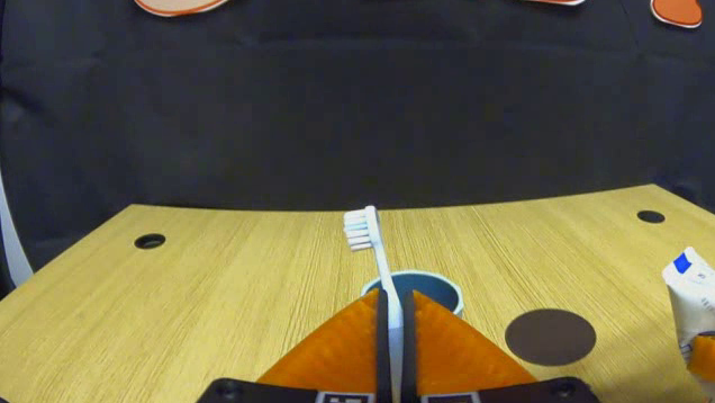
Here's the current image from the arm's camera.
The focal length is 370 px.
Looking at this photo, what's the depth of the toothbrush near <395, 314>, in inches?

4.8

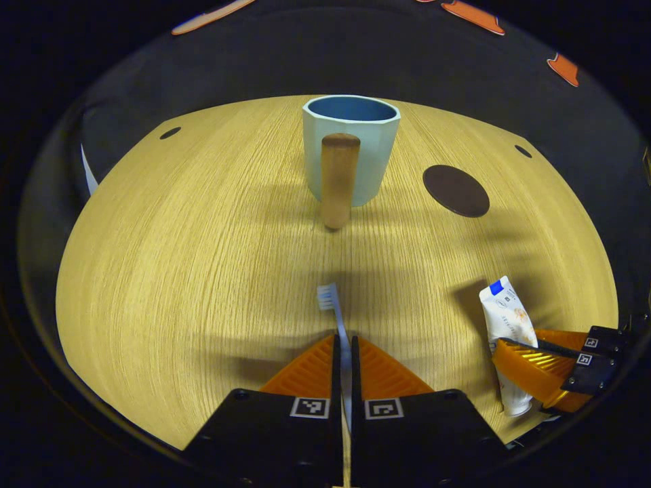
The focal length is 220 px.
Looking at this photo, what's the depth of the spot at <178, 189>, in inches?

9.1

